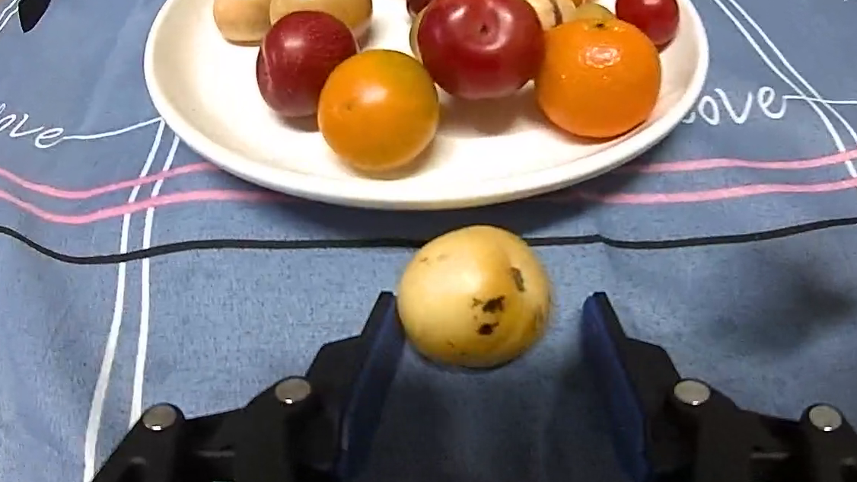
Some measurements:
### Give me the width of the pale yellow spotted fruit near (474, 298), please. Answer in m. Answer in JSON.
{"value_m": 0.037}

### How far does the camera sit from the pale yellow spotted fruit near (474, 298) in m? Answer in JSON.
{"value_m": 0.103}

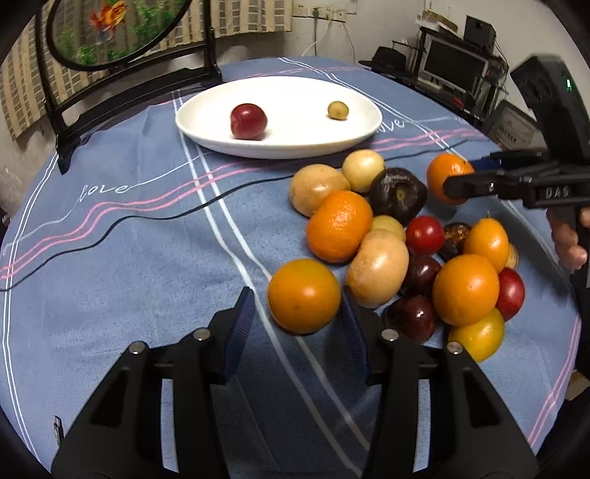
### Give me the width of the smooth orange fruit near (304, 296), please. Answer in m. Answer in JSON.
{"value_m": 0.037}

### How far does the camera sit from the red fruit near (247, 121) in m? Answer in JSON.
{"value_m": 0.199}

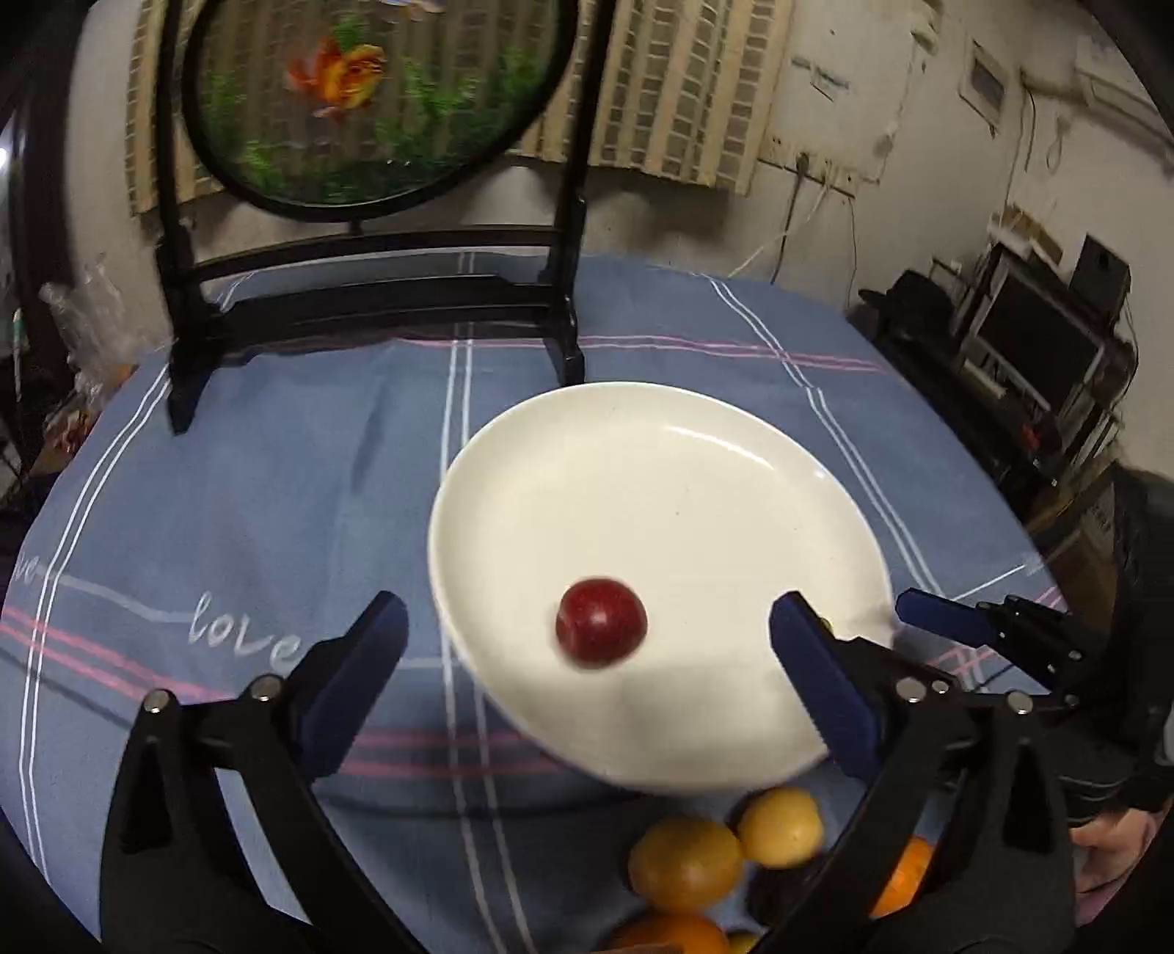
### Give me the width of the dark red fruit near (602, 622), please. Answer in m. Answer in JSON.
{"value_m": 0.038}

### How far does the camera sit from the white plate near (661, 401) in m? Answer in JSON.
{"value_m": 0.307}

